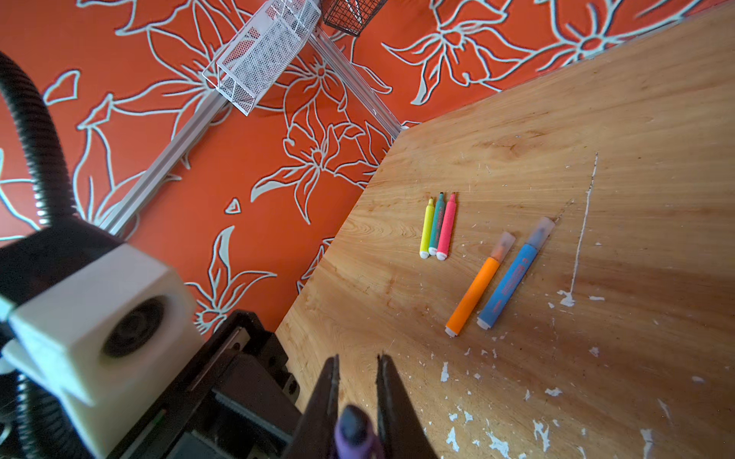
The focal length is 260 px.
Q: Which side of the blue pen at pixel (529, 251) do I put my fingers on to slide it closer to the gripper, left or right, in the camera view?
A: Right
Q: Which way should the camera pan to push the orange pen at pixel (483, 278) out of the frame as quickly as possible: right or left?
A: Left
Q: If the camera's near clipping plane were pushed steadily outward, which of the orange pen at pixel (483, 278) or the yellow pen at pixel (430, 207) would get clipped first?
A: The orange pen
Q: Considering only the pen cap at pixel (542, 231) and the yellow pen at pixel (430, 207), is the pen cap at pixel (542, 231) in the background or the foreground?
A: The foreground
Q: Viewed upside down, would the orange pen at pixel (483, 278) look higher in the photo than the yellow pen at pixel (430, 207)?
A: Yes
